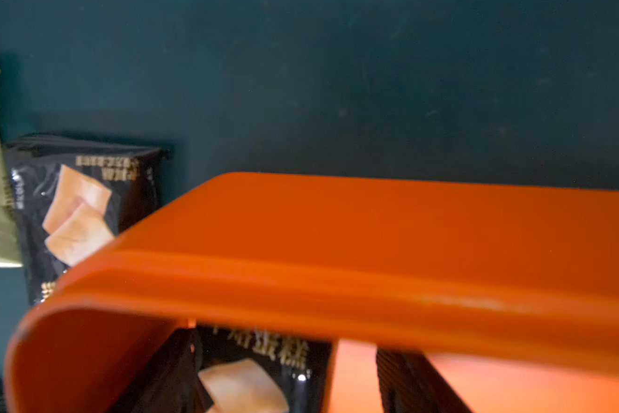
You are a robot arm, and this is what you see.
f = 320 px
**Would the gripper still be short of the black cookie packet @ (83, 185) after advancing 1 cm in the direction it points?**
yes

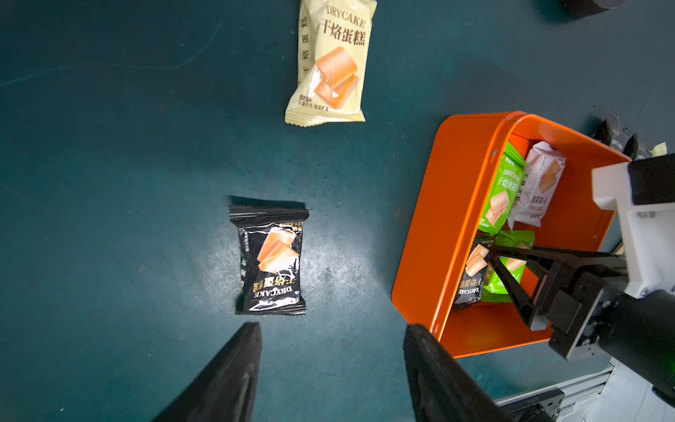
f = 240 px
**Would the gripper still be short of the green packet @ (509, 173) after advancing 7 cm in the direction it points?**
yes

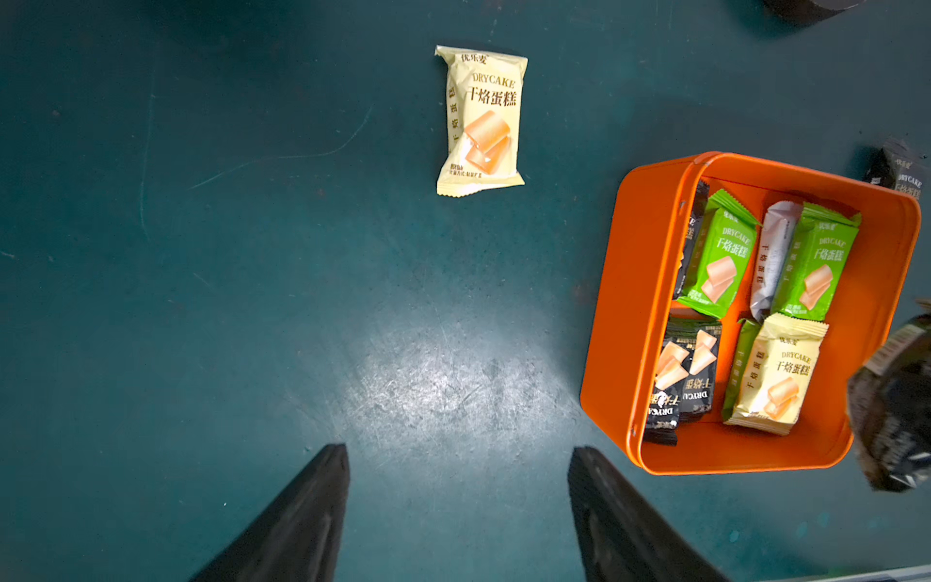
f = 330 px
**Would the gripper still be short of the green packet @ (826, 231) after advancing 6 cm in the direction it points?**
yes

